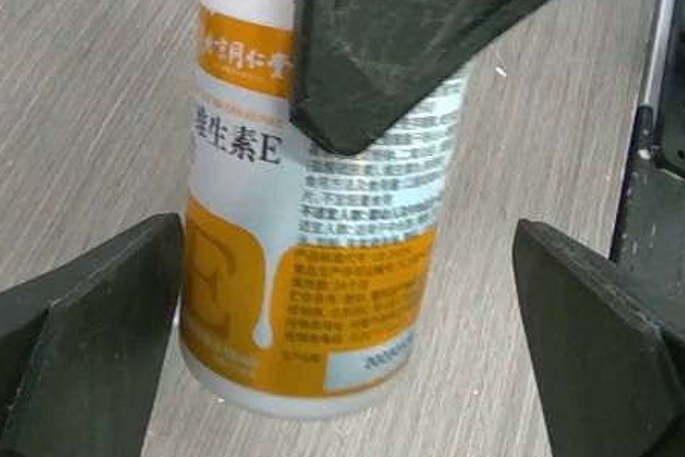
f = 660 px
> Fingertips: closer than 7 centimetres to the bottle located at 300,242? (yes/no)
yes
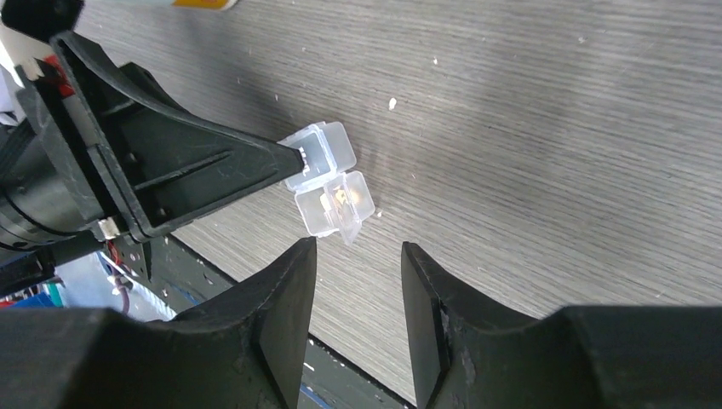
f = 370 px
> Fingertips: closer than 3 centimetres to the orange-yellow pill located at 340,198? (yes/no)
no
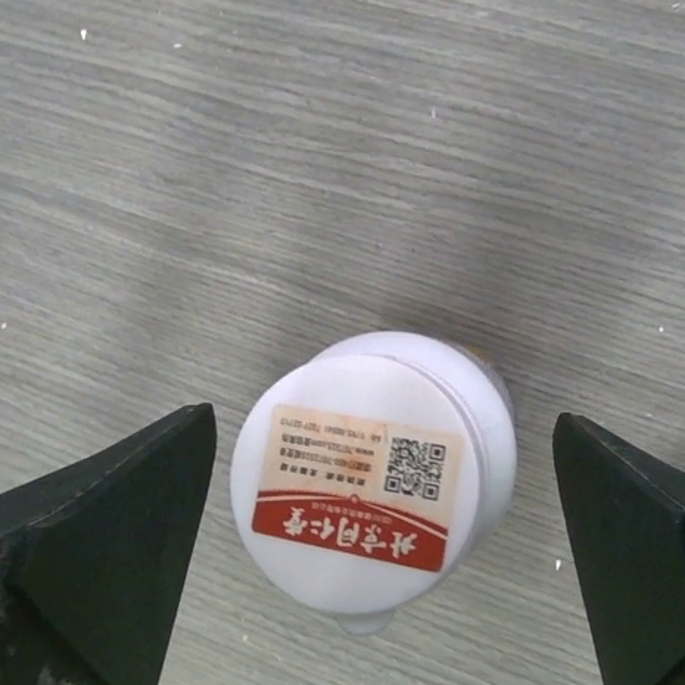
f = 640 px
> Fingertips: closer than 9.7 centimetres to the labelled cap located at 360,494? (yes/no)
yes
